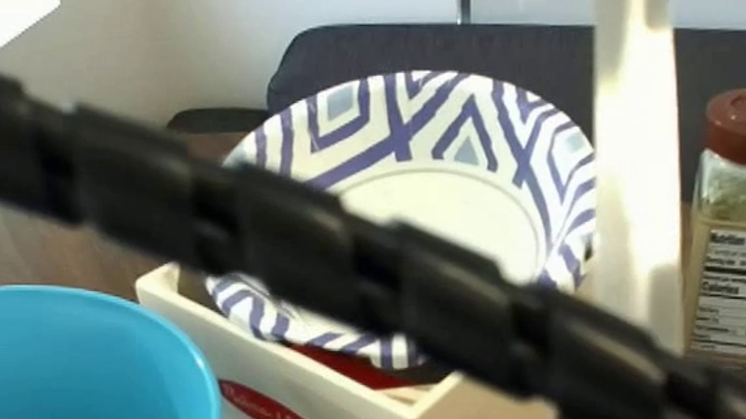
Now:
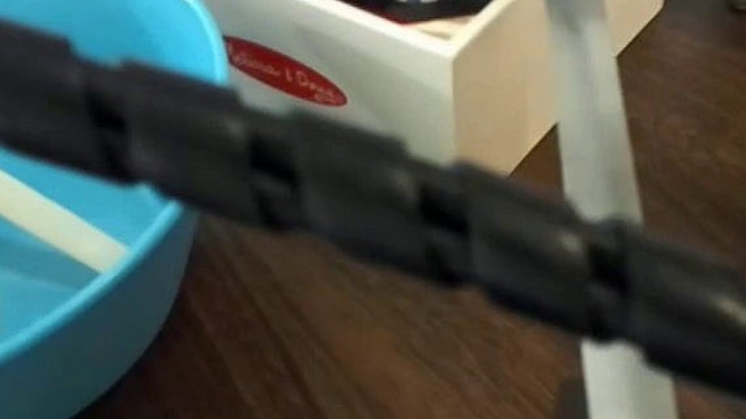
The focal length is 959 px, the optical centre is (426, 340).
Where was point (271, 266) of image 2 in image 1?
out of view
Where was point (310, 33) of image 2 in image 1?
[299, 387]
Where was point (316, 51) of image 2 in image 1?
[303, 402]
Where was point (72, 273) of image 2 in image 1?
out of view
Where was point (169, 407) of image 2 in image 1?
out of view
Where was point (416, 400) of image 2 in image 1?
out of view
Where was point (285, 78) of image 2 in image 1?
out of view
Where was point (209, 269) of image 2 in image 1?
out of view
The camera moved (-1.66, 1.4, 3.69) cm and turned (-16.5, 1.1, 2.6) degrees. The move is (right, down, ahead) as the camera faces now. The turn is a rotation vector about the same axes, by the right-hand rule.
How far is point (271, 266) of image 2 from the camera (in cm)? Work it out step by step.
Same point in image 1: out of view, so can't triangulate
Depth ≈ 29.5 cm
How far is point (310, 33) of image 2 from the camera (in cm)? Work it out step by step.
Same point in image 1: (299, 387)
Lens distortion: small
Without the rotation = (299, 387) rotated by (16.5, -1.1, -2.6) degrees = (272, 113)
Disparity in y = 113 − 33 = 80 px
Pixels from centre = 113 − 340 = -227 px
Depth = (focal length × move down − pixels from centre × move ahead) ÷ disparity = (959 × 1.4 − (-227) × 3.69) ÷ 80 = (1342.6 − (-837.63)) ÷ 80 = 2180.23 ÷ 80 = 27.3 cm
